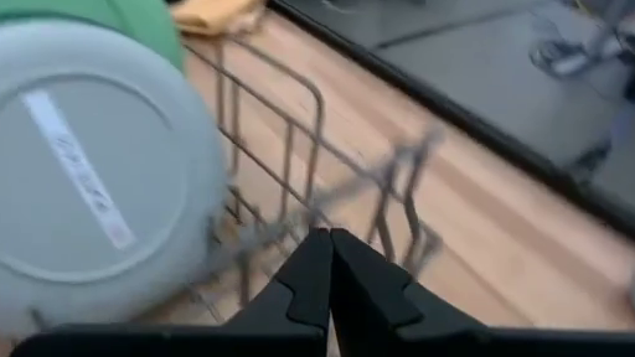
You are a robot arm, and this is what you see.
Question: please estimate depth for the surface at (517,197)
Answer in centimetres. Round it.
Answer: about 40 centimetres

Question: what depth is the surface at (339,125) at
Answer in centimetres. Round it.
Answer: about 46 centimetres

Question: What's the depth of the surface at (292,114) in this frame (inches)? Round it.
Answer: about 19 inches

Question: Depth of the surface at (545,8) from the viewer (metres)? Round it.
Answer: about 3.07 metres

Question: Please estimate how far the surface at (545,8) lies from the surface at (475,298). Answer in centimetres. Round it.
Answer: about 346 centimetres

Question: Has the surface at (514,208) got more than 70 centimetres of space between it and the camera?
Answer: nope

